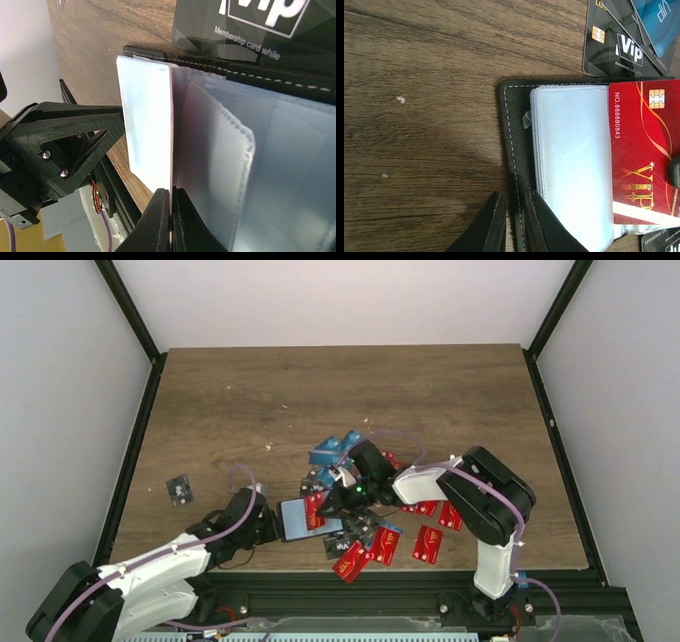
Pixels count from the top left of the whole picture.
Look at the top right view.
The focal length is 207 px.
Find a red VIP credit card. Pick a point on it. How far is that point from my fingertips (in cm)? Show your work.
Where the fingertips would meet: pixel (515, 203), depth ≈ 9.5 cm
Red VIP credit card: pixel (640, 158), depth ≈ 12.0 cm
Ahead = object depth - fingertip depth = 12.0 - 9.5 = 2.5 cm
Right of the fingertips ≈ 7.4 cm
Down from the fingertips ≈ -1.7 cm
Total distance = √(ahead² + right² + down²) = √(2.5² + 7.4² + (-1.7)²) = 8.0 cm
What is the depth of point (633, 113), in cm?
11.9
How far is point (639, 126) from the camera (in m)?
0.119
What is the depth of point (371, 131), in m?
0.075
